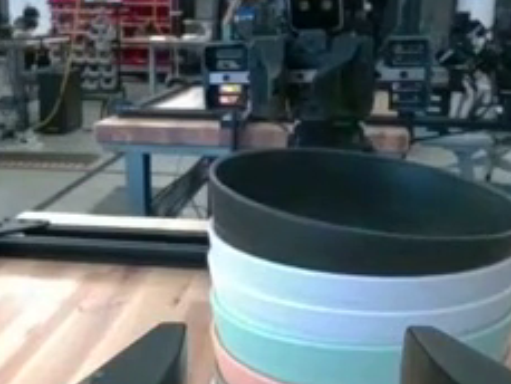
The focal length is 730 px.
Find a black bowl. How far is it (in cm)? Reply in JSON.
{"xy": [288, 219], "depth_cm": 29.1}
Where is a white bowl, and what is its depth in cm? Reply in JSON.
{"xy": [342, 293], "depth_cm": 29.0}
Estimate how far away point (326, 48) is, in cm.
59.7
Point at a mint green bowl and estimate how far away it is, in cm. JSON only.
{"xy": [342, 371], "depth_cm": 30.0}
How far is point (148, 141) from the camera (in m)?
1.839
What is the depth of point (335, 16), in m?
0.600
